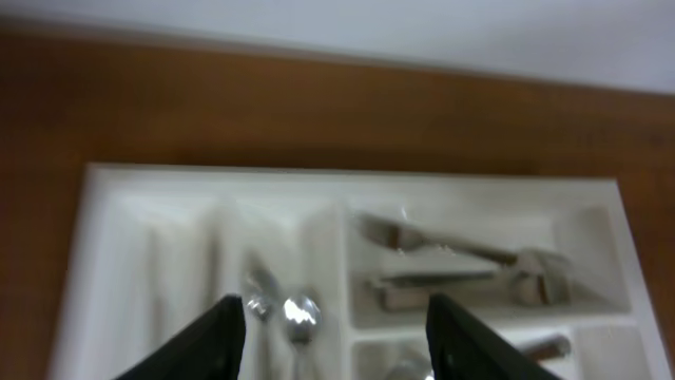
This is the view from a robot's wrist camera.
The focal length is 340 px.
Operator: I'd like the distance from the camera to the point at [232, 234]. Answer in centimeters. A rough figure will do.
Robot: Around 25 cm.
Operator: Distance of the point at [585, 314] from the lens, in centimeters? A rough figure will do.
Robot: Around 28 cm.
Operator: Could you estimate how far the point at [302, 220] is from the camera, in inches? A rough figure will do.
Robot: Around 11 in.
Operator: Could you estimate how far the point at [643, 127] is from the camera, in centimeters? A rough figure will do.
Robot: Around 41 cm.
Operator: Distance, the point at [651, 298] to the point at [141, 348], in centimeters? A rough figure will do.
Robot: Around 47 cm.
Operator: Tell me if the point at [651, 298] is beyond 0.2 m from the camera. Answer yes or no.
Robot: Yes.
